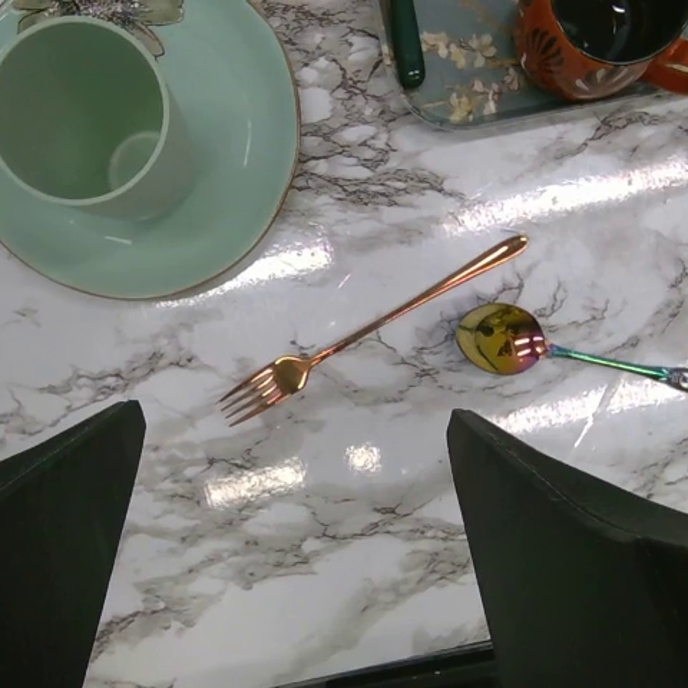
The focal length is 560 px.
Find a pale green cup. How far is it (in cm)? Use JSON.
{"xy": [85, 118], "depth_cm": 29.2}
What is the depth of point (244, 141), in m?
0.331
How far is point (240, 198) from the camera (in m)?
0.331
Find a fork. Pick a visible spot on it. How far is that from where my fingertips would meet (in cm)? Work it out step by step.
Where the fingertips would meet: at (289, 421), depth ≈ 14.9 cm
Fork: at (283, 379), depth ≈ 35.2 cm
Ahead = object depth - fingertip depth = 35.2 - 14.9 = 20.3 cm
Right of the fingertips ≈ -1.3 cm
Down from the fingertips ≈ -0.1 cm
Straight-line distance = √(ahead² + right² + down²) = √(20.3² + (-1.3)² + (-0.1)²) = 20.3 cm
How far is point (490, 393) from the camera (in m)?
0.354
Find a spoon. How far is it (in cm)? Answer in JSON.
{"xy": [499, 336], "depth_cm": 31.5}
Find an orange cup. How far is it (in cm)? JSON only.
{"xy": [559, 32], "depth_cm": 27.7}
